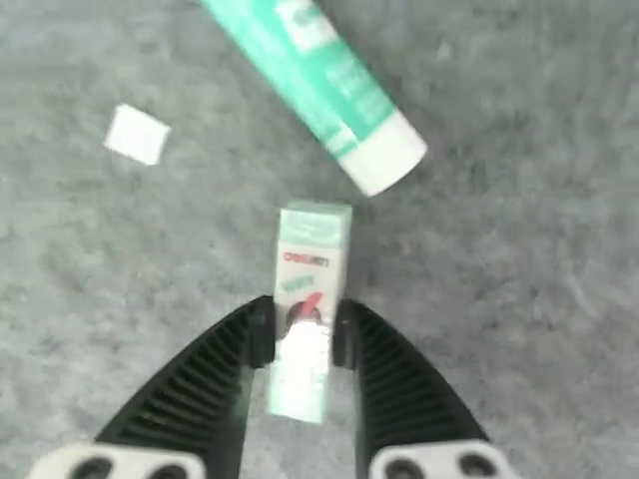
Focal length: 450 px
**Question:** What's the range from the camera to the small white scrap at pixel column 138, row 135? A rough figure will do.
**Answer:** Around 0.13 m.

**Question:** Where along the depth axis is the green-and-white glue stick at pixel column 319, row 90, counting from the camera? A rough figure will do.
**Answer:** 0.11 m from the camera.

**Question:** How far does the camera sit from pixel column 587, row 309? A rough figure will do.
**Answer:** That's 0.14 m.

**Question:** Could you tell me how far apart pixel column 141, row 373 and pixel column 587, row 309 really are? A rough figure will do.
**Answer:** I get 0.15 m.

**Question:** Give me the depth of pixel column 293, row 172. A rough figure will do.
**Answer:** Somewhere near 0.13 m.

